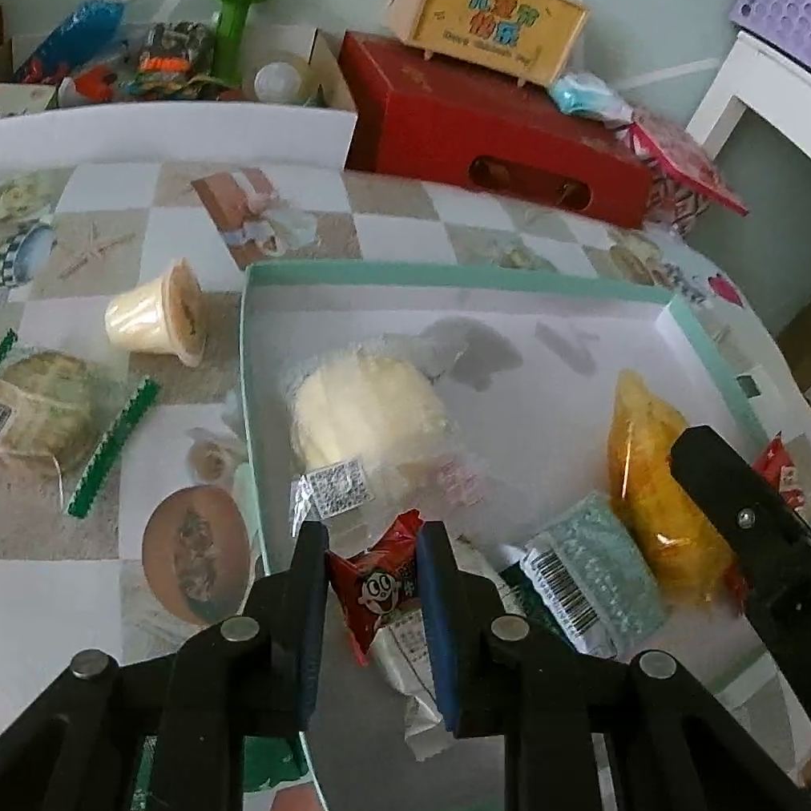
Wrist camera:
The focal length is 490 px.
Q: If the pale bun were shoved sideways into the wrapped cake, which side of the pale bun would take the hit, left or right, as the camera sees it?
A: left
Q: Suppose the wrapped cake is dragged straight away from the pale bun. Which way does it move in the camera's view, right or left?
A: left
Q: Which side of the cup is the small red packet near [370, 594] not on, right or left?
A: left
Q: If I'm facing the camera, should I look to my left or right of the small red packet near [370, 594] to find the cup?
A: right
